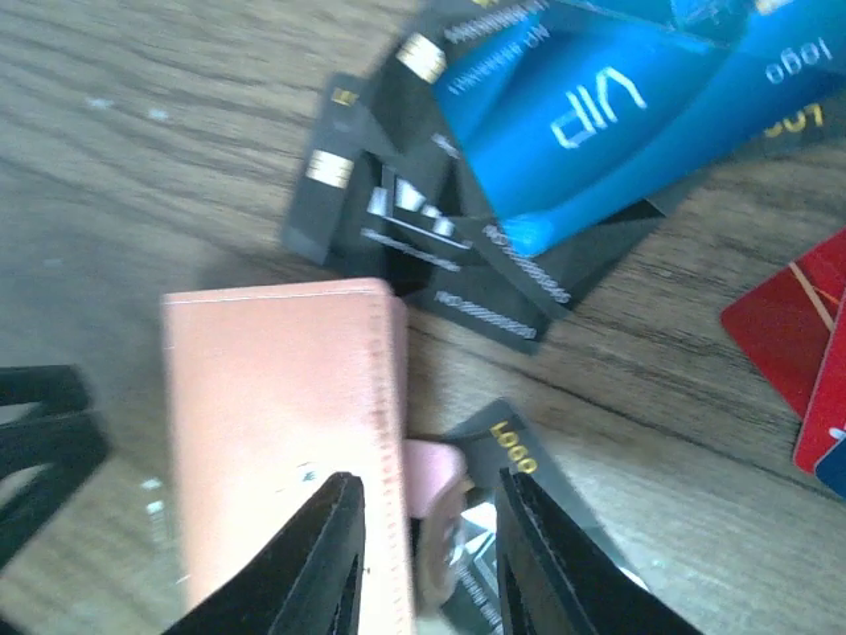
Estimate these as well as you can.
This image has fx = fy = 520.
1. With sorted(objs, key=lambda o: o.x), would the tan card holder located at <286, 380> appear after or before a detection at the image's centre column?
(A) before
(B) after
(A) before
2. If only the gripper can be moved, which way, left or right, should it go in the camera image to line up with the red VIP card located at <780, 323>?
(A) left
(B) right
(B) right
